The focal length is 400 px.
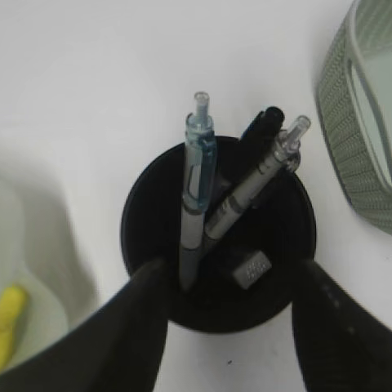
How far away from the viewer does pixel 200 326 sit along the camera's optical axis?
177 millimetres

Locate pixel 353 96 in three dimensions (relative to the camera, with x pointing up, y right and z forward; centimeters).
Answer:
(5.2, 8.1, 20.2)

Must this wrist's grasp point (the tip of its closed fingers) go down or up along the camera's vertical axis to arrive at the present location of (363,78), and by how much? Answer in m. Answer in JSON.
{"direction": "up", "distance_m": 0.089}

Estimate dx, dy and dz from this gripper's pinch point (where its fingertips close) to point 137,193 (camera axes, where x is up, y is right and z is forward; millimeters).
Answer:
(32, -37, 65)

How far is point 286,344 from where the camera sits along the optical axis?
0.273 m

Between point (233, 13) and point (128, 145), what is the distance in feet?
0.416

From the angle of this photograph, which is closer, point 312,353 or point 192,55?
point 312,353

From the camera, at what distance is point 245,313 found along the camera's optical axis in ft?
0.585

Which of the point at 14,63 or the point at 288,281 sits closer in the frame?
the point at 288,281

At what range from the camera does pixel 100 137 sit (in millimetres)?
281

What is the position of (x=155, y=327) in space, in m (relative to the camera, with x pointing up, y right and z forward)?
(-0.033, -0.010, 0.104)

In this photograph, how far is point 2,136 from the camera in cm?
27.9

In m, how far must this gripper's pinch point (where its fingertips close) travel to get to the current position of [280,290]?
0.065

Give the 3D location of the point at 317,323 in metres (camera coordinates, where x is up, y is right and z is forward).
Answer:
(-0.030, 0.028, 0.094)

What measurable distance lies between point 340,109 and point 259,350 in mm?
165

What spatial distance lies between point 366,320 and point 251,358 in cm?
20.5

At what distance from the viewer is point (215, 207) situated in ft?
0.640

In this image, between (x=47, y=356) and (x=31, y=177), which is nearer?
(x=47, y=356)

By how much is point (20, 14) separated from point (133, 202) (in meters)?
0.191

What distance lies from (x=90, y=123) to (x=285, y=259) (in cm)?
16.8

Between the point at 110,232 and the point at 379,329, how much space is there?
21.7cm

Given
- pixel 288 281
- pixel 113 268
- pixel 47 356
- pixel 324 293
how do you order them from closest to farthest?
pixel 47 356
pixel 324 293
pixel 288 281
pixel 113 268

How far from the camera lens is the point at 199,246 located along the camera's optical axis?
19.0 cm

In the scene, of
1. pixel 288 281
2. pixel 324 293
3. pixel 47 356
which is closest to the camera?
pixel 47 356

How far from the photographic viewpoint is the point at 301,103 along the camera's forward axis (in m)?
0.290

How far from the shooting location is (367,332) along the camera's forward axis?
0.079 meters

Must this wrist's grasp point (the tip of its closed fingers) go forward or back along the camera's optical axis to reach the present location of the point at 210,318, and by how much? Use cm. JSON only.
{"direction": "forward", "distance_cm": 6.0}
